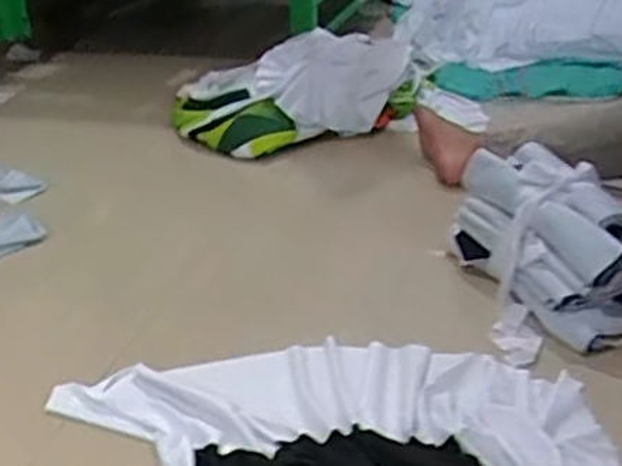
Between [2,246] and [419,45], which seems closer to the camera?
[2,246]

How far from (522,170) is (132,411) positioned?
2.220 feet

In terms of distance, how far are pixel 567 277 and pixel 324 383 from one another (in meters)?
0.368

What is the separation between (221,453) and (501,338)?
1.427ft

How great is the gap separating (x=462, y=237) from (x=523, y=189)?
0.400 feet

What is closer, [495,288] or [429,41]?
[495,288]

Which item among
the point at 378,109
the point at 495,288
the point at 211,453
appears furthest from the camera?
the point at 378,109

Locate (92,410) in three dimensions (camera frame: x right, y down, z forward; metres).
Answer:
(-0.268, 0.218, 1.004)

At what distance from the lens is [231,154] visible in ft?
5.669

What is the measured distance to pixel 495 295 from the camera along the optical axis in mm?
1249

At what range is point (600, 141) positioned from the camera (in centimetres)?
157.0

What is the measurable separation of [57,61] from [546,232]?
1635mm

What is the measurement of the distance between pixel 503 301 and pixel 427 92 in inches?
34.52

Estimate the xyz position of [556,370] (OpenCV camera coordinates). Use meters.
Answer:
(0.320, 0.180, 1.060)

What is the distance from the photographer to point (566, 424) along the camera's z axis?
0.942m

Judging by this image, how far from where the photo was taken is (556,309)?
1110mm

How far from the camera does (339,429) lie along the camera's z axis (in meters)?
0.944

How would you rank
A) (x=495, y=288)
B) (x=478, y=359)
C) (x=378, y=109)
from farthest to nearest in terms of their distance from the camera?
(x=378, y=109) > (x=495, y=288) > (x=478, y=359)

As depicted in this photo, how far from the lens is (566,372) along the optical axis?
1.041 m

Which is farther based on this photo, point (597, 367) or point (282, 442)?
point (597, 367)

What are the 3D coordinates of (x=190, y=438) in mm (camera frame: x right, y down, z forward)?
(-139, 237, 942)

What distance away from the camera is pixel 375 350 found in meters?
1.066

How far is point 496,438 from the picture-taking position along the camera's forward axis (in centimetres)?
89.1
